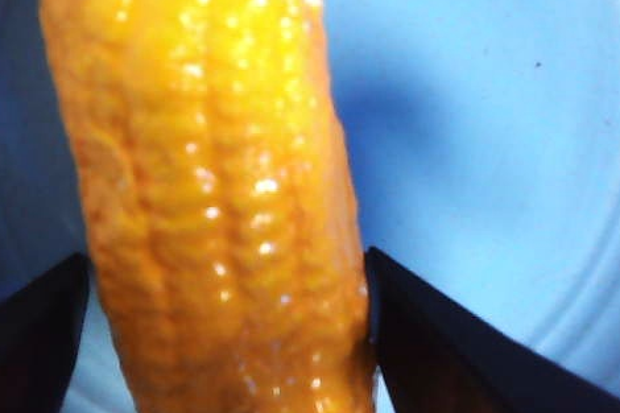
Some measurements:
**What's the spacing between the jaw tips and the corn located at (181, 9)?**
Approx. 2.4 in

